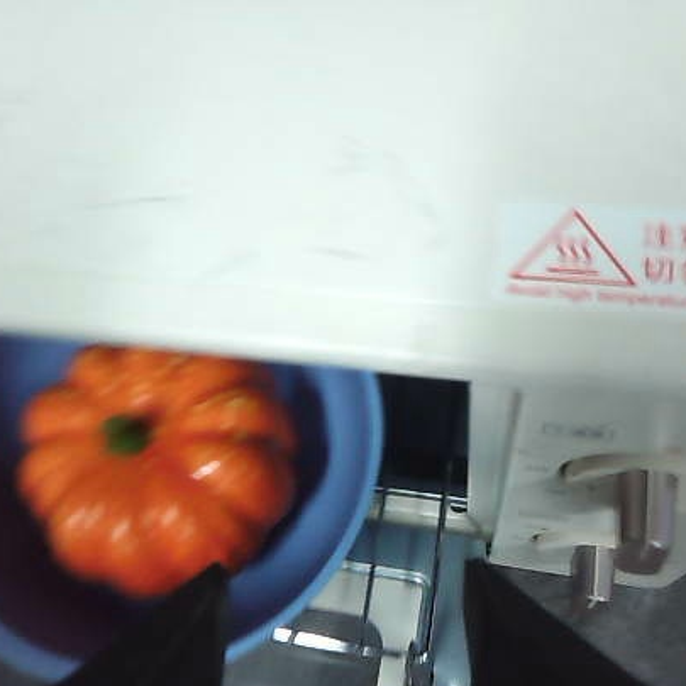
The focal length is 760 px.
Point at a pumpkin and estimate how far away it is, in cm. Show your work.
Location: (156, 475)
Opposite edges: (20, 461), (293, 485)
Size in the image = √((293 − 20)² + (485 − 461)²) = 274 px
Real size ≈ 7.7 cm
Depth = focal length × real size ÷ size in the image = 760 × 7.7 ÷ 274 = 21.4 cm
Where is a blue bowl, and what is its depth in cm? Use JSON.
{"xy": [41, 619], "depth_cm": 21.2}
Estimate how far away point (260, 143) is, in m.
0.16
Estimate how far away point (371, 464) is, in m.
0.21
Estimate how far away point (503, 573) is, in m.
0.32
